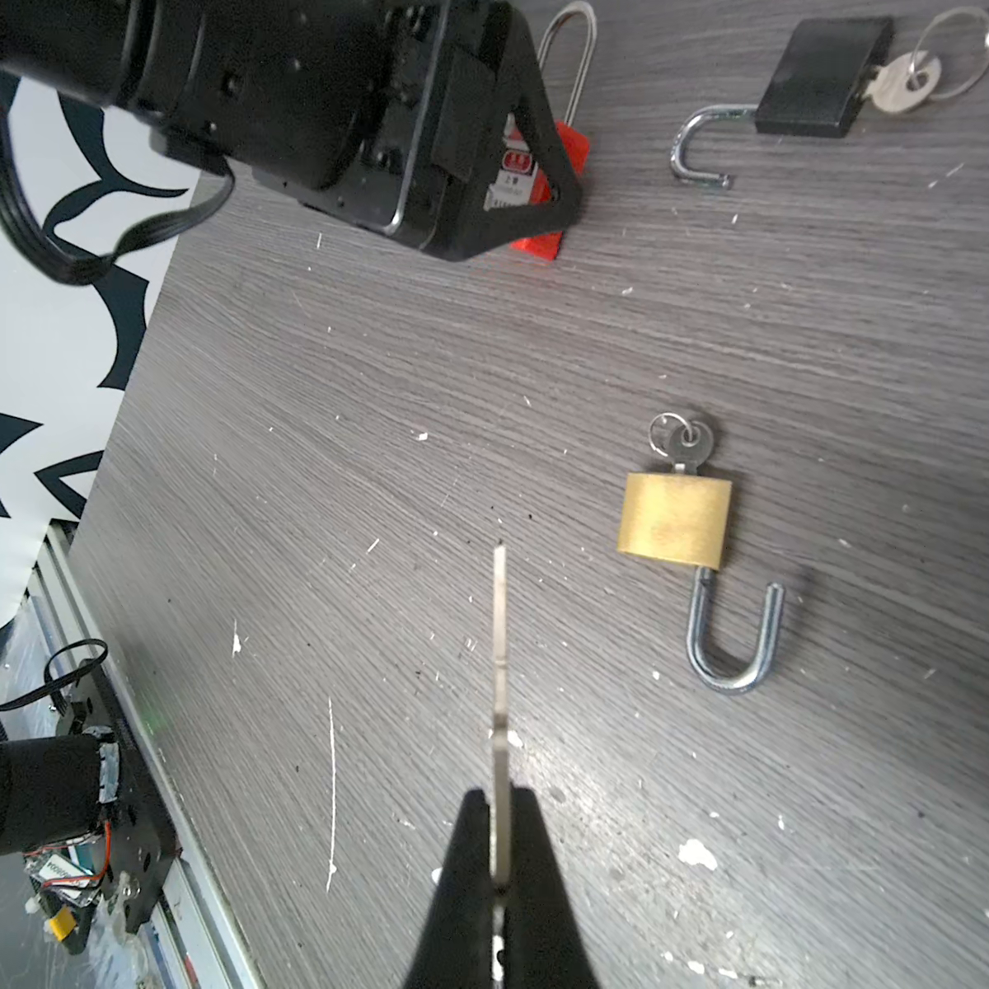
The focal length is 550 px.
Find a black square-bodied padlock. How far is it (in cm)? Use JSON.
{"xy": [839, 49], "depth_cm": 17.6}
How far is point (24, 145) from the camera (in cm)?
47.8
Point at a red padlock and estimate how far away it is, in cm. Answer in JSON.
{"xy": [520, 180], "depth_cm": 22.5}
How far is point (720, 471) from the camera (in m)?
0.185
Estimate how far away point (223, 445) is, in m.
0.394
